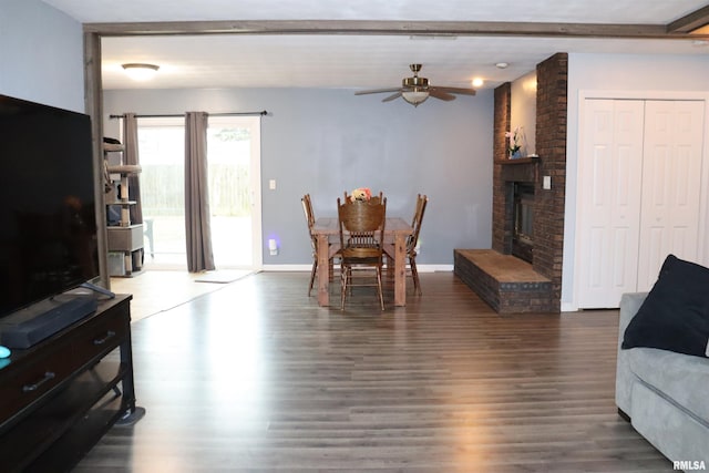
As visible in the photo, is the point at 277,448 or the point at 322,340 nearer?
the point at 277,448

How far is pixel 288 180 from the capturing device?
7.00 m

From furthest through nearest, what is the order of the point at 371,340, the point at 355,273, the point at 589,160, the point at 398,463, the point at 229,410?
the point at 355,273 > the point at 589,160 > the point at 371,340 > the point at 229,410 > the point at 398,463

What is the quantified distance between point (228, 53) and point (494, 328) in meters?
3.37

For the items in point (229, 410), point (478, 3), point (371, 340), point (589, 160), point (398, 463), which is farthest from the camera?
point (589, 160)

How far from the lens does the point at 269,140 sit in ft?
22.8

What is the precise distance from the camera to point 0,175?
6.67 ft

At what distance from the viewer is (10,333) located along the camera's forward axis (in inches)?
76.6

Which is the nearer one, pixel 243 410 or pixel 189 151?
pixel 243 410

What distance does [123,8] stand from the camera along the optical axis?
3.51 metres

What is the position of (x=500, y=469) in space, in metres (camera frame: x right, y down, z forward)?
(0.61, 0.98, 2.26)

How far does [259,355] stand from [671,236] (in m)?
3.90

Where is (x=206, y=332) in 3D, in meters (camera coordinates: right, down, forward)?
(-1.17, 0.76, 4.26)

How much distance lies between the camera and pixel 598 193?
489 cm

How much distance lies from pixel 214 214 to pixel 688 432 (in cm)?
607

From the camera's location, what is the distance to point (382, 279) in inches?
250

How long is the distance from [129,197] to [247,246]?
1613 millimetres

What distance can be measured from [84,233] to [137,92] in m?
4.89

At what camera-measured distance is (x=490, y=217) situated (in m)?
7.16

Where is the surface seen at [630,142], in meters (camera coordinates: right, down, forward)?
(2.50, -0.85, 4.87)

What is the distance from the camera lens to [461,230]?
7164 mm

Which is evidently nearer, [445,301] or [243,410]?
[243,410]

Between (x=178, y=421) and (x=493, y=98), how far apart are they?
5.75m
